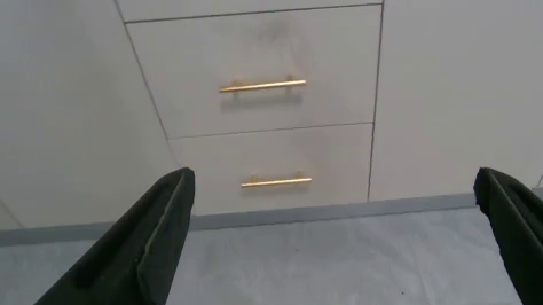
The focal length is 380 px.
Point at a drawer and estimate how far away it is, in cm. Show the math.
Position in the image: (203, 54)
Edges: (148, 81), (376, 62)
Size in pixels = sqrt((376 - 148)**2 + (81 - 62)**2) = 229 px
Physical size ~ 42.3 cm
Distance = focal length * physical size / size in pixels = 380 * 42.3 / 229 = 70.2 cm
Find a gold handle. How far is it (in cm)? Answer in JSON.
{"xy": [236, 87], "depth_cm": 69.7}
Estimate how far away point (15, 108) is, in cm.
70.0
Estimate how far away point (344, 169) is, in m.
0.884
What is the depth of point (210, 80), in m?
0.693
